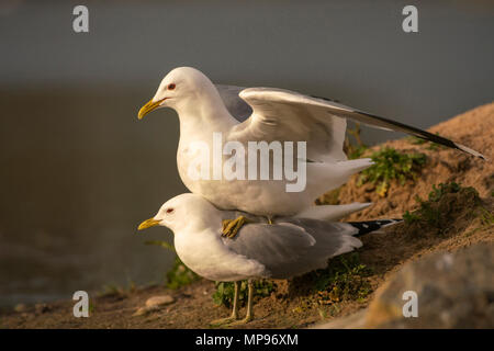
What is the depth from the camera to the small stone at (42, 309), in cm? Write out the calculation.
Edges: (34, 309), (50, 308)
True span parallel to the image plane ≈ 13.1 cm
Apparent span = √((50 − 34)² + (309 − 308)²) = 16 px
Focal length ≈ 610 px
Distance from the camera = focal length × true span ÷ apparent span = 610 × 13.1 ÷ 16 = 499.4 cm
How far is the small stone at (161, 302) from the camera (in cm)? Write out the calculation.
Edges: (145, 302), (174, 298)
True span parallel to the image plane ≈ 23.5 cm
Apparent span = √((174 − 145)² + (302 − 298)²) = 29 px
Distance from the camera = focal length × true span ÷ apparent span = 610 × 23.5 ÷ 29 = 494.3 cm
